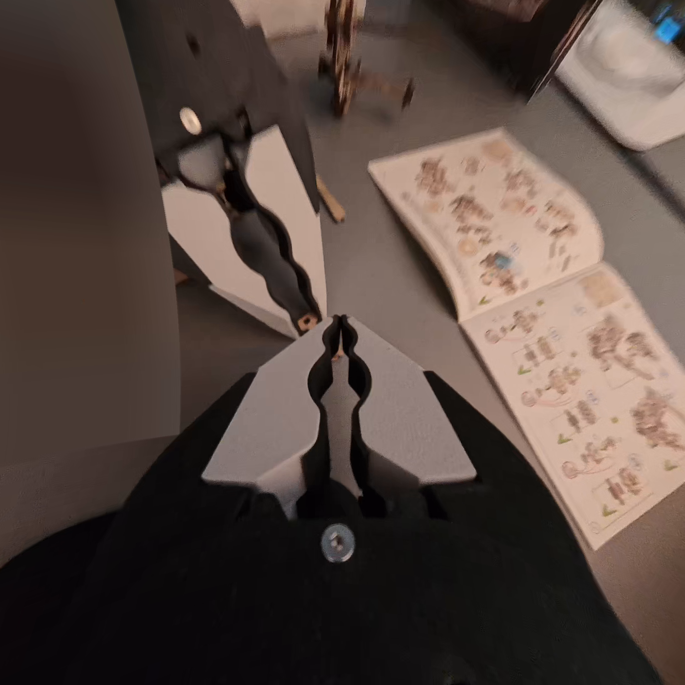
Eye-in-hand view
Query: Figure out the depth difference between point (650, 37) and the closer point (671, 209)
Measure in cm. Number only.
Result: 7.1
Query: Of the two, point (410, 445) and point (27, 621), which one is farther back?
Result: point (27, 621)
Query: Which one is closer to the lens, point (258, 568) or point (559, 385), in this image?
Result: point (258, 568)
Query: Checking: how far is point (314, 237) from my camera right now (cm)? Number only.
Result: 15.6
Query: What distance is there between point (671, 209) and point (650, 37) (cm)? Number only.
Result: 25.0
